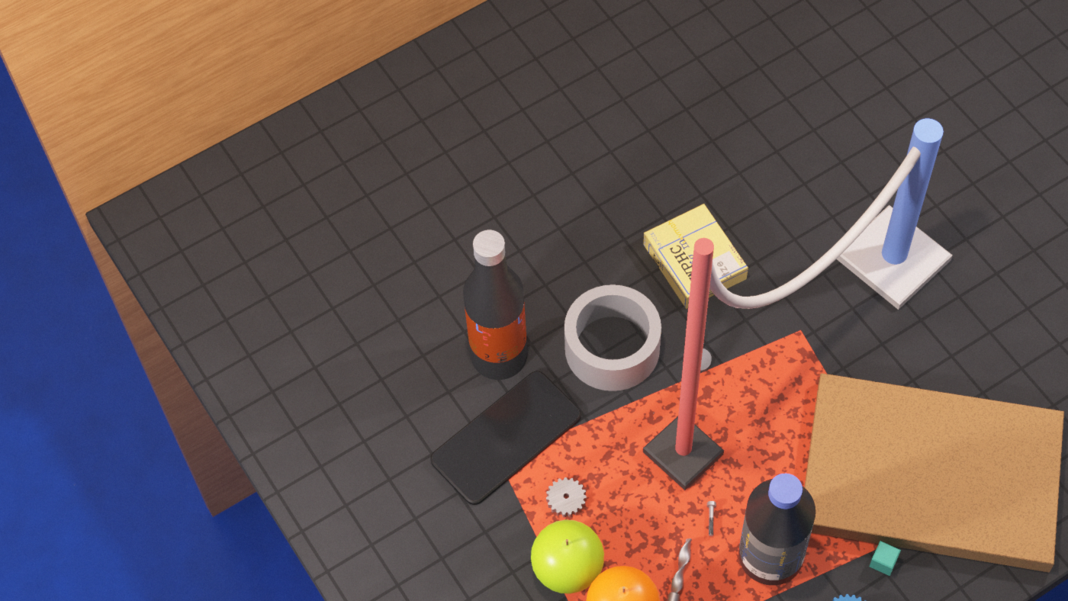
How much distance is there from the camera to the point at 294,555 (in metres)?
2.842

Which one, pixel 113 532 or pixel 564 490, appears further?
pixel 113 532

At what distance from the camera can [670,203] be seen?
6.901 ft

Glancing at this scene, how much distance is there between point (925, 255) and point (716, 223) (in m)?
0.225

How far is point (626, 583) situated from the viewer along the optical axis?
1.823 m

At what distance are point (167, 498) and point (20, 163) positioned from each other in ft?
2.225

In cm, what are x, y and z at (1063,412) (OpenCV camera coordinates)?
(53.8, 11.4, 194.3)

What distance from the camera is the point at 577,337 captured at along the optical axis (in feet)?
6.470

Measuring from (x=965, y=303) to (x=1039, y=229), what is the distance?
0.127 meters

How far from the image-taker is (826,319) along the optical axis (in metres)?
2.029

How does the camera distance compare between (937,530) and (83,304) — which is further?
(83,304)

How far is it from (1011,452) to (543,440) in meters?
0.472

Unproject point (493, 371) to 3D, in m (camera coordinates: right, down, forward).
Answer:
(-0.042, 0.074, 1.989)

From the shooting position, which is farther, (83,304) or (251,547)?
(83,304)

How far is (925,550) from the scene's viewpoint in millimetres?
1896

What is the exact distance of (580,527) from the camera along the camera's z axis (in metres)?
1.860

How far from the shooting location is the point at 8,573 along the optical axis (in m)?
2.840
